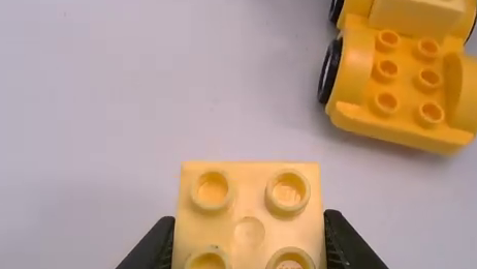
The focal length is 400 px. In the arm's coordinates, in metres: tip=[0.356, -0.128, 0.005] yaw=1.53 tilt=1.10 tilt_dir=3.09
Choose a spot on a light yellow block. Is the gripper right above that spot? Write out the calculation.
Light yellow block: at (249, 257)
Spot straight below the gripper: (249, 237)
Gap right in the image ≈ -0.001 m
Gap up in the image ≈ -0.007 m
Image right, in the arm's axes = (cos(yaw), sin(yaw)) = (cos(1.53), sin(1.53)) = (0.041, 0.999)
Image up, in the arm's axes = (-sin(yaw), cos(yaw)) = (-0.999, 0.041)
Move = gap right × image right + gap up × image up = -0.001 × (0.041, 0.999) + (-0.007) × (-0.999, 0.041) = (0.007, -0.001) m
Target = tip + move = (0.356, -0.128) + (0.007, -0.001) = (0.363, -0.129) m
Length of the move = √(0.007² + (-0.001)²) = 0.007 m
Lined up (within 0.02 m)? 0.007 < 0.02, so yes
